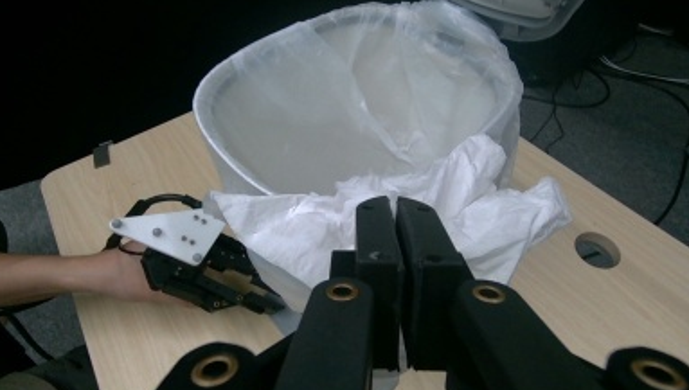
**Need depth of the wad at pixel (457, 200) from the camera.
1) 12.3 inches
2) 18.6 inches
3) 5.4 inches
4) 8.1 inches**
3)

**How far apart are the point at (501, 200) and the wad at pixel (457, 200) in real space, point to point?
1) 1.9 inches
2) 1.0 inches
3) 3.4 inches
4) 0.6 inches**
4)

**Looking at this photo, what's the depth of the point at (569, 252)?
1) 17.5 inches
2) 26.6 inches**
1)

